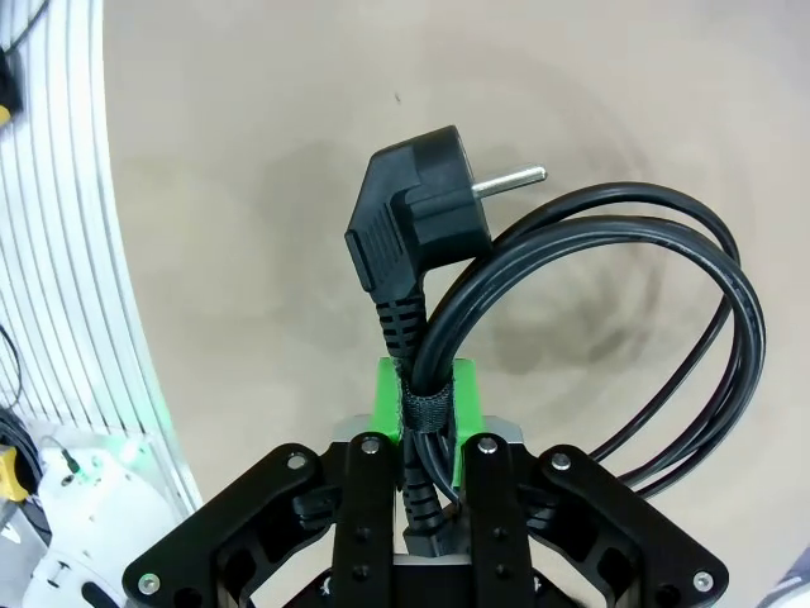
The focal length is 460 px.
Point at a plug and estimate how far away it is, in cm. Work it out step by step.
Location: (418, 222)
Endpoints: (362, 184), (464, 259)
Apparent span = √((464 - 362)² + (259 - 184)²) = 127 px
Actual span ≈ 3.4 cm
Depth = focal length × actual span / apparent span = 460 × 3.4 / 127 = 12.3 cm
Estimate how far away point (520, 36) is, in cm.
15.4
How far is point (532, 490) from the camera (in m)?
0.098
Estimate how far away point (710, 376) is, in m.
0.217
